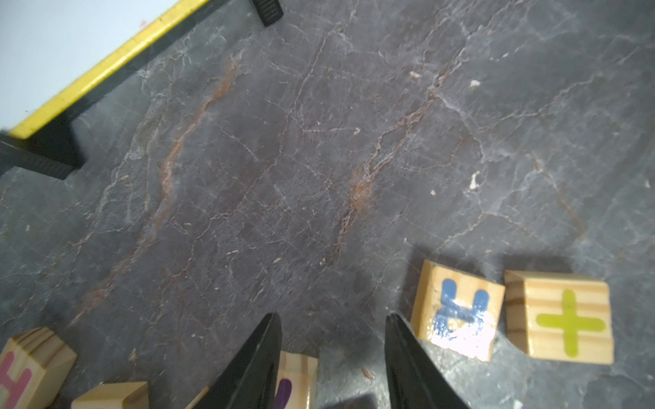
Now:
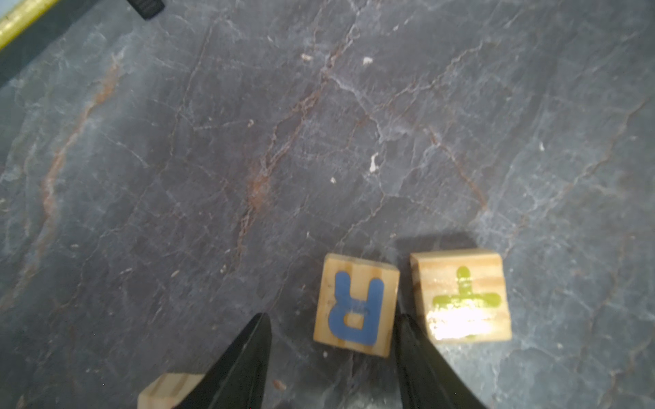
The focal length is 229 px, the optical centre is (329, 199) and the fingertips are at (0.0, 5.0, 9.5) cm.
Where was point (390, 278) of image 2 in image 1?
[495, 291]
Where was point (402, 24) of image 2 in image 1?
[512, 51]
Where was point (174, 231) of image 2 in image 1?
[278, 222]
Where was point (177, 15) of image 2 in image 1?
[293, 24]
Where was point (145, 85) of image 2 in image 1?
[260, 86]
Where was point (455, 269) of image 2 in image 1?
[561, 291]
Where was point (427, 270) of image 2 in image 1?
[532, 288]
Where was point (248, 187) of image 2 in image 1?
[351, 190]
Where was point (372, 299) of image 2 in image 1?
[476, 309]
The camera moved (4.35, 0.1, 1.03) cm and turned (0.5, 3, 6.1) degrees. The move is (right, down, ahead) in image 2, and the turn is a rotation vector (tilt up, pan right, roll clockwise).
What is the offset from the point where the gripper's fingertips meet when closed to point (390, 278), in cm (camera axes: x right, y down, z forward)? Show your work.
Same point in image 1: (495, 291)
Lens distortion: small
With the camera's turn undone = (495, 291) rotated by (-0.5, -3, -6.1) degrees = (486, 273)
Shift in x = 486 − 390 = 96 px
Pixels from centre = 486 − 329 = 157 px
Depth = (focal length × move right − pixels from centre × move ahead) / shift = (229 × 4.35 − 157 × 1.03) / 96 = (996.15 − 161.71) / 96 = 834.44 / 96 = 8.7 cm
Right of the camera ≈ 2.3 cm
Down from the camera ≈ 2.8 cm
From the fingertips = (right, down, depth) − fingertips = (2.3, 2.8, 8.7) − (0.0, 5.0, 9.5) = (2.3, -2.2, -0.8) cm
Between the fingers? no
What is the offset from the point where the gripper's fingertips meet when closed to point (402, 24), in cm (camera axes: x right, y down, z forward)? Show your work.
Same point in image 1: (512, 51)
Lens distortion: small
With the camera's turn undone = (512, 51) rotated by (-0.5, -3, -6.1) degrees = (477, 42)
Shift in x = 477 − 402 = 75 px
Pixels from centre = 477 − 329 = 148 px
Depth = (focal length × move right − pixels from centre × move ahead) / shift = (229 × 4.35 − 148 × 1.03) / 75 = (996.15 − 152.44) / 75 = 843.71 / 75 = 11.2 cm
Right of the camera ≈ 3.6 cm
Down from the camera ≈ -8.0 cm
From the fingertips = (right, down, depth) − fingertips = (3.6, -8.0, 11.2) − (0.0, 5.0, 9.5) = (3.6, -13.0, 1.7) cm
Between the fingers? no
